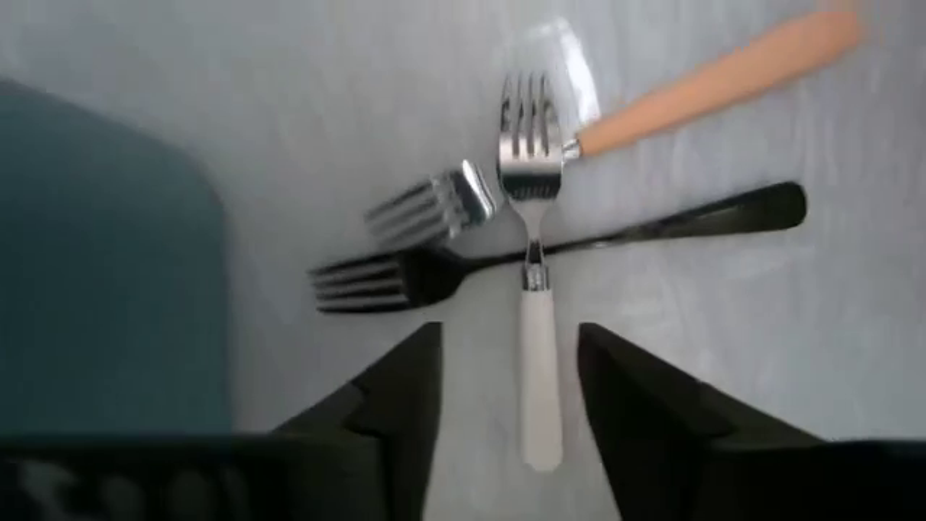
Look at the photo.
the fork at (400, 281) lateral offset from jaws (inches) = 1.3 left
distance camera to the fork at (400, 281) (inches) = 6.2
